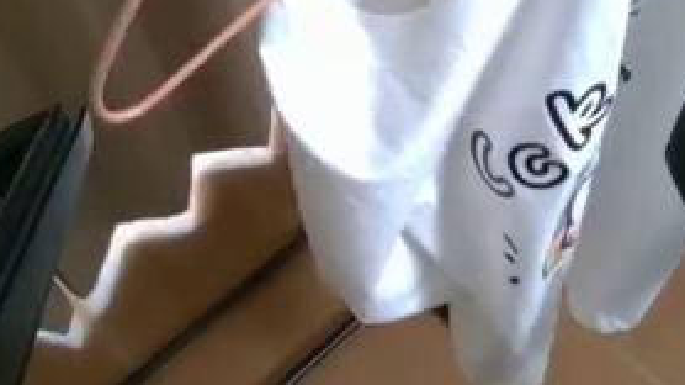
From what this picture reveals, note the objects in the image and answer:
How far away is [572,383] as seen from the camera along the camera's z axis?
1.148 metres

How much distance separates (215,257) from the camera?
1282 millimetres

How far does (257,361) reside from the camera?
118.7 centimetres

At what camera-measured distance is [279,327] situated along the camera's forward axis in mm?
1216

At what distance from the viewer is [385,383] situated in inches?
45.94

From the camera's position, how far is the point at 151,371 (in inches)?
46.63

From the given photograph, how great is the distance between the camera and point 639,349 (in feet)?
3.847

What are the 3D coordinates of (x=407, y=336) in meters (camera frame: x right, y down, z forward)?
(0.096, 0.213, 1.205)

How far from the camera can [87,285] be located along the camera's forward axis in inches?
49.17

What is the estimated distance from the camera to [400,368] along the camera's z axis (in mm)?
1176

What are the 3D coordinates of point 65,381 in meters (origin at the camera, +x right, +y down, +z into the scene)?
(-0.411, 0.279, 1.187)

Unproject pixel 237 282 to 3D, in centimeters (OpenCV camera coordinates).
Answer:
(-16.4, 13.9, 125.4)
